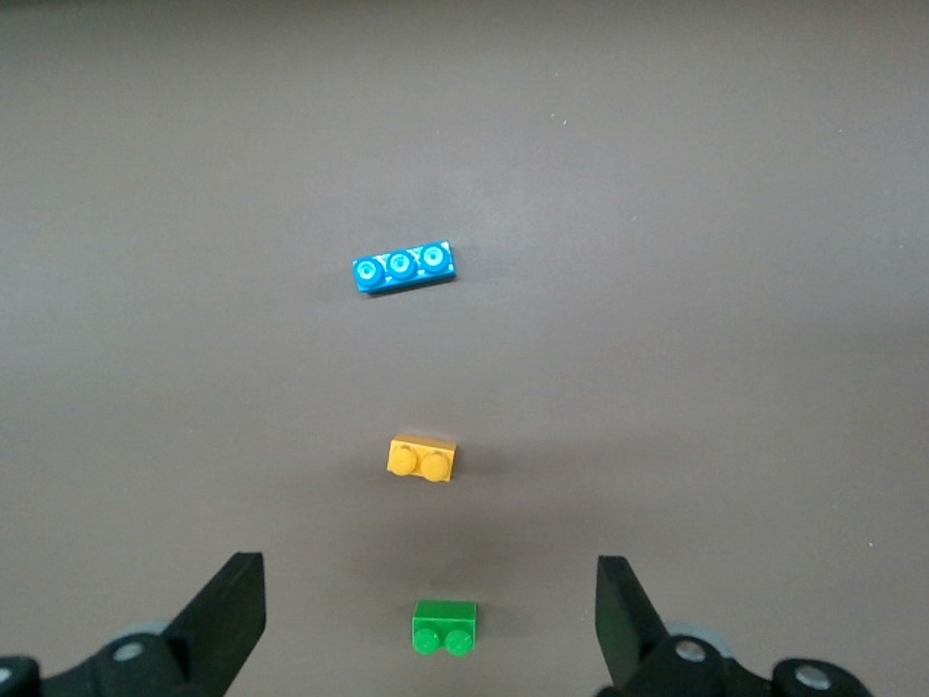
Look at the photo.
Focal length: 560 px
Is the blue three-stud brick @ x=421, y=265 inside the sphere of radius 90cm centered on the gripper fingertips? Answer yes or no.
Yes
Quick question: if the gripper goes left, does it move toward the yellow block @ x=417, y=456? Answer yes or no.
Yes
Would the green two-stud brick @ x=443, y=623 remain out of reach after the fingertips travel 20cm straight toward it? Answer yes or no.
Yes
